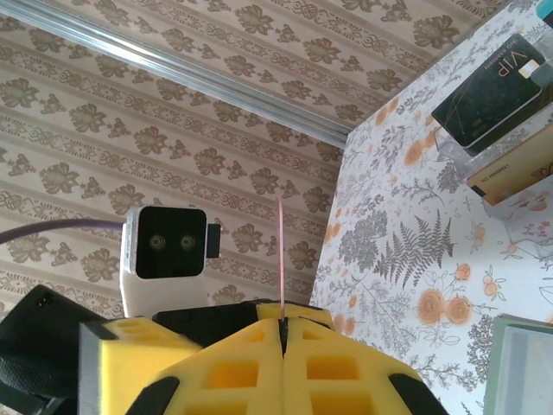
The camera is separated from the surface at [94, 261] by 66 centimeters.
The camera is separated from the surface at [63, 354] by 21 centimeters.
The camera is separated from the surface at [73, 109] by 71 centimeters.
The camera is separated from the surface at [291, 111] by 83 centimeters.
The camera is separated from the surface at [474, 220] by 36 centimeters.
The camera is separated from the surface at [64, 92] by 71 centimeters.
